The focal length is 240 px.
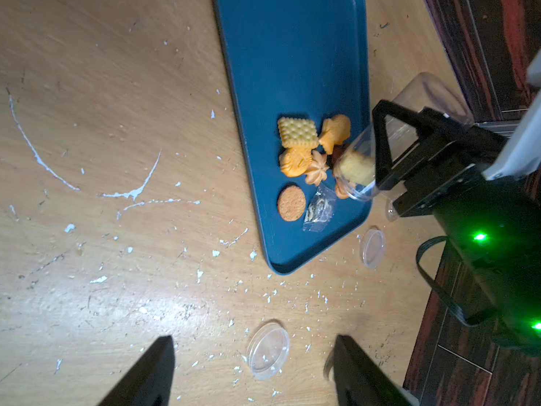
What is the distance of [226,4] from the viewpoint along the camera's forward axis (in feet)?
0.739

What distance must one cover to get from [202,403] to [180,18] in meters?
0.370

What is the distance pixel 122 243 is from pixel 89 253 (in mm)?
24

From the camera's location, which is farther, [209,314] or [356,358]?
[209,314]

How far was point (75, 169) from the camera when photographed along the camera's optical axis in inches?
6.68

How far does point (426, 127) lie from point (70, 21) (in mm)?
264

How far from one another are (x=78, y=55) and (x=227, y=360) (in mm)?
313

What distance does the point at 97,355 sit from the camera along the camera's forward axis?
195mm

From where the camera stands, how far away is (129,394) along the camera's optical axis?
6.0cm

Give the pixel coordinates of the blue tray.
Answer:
[289,57]

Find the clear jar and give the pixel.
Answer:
(355, 178)

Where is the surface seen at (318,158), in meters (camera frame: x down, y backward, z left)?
(-0.052, -0.320, -0.060)

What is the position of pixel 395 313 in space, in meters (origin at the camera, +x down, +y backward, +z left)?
(0.239, -0.586, -0.283)

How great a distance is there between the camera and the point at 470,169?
178 mm

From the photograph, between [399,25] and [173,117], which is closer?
[173,117]

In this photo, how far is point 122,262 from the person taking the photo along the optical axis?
19.8 centimetres

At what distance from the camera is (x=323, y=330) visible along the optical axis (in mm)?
408

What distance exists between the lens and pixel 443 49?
52.1cm

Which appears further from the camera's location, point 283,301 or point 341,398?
point 283,301
